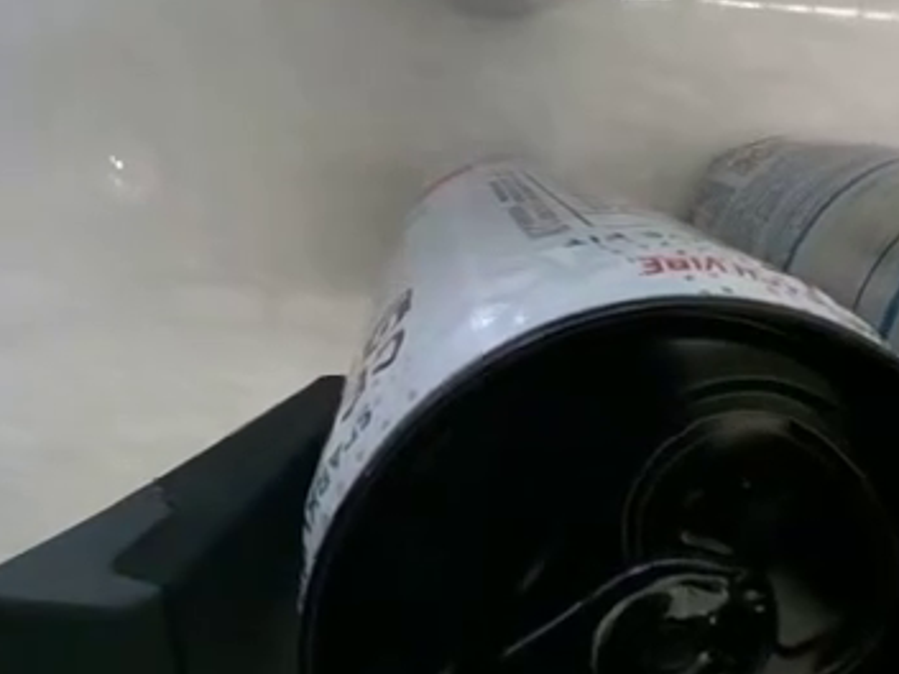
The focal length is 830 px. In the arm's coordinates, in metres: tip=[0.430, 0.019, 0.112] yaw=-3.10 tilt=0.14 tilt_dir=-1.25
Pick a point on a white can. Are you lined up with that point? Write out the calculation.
White can: pixel (652, 514)
Where the gripper would land: (605, 423)
Offset right in the image: about 0.001 m
Offset up in the image: about 0.009 m (measured parallel to the ground, though from here the point appears below the landing spot)
Image right, in the arm's axes = (cos(yaw), sin(yaw)) = (cos(-3.10), sin(-3.10)) = (-0.999, -0.042)
Image up, in the arm's axes = (-sin(yaw), cos(yaw)) = (0.042, -0.999)
Move = offset right * image right + offset up * image up = 0.001 * (-0.999, -0.042) + 0.009 * (0.042, -0.999) = (-0.001, -0.009) m
New position = tip + move = (0.430, 0.019) + (-0.001, -0.009) = (0.429, 0.010) m
Distance to move = sqrt((-0.001)^2 + (-0.009)^2) = 0.009 m
Lined up (within 0.02 m)? 0.009 < 0.02, so yes
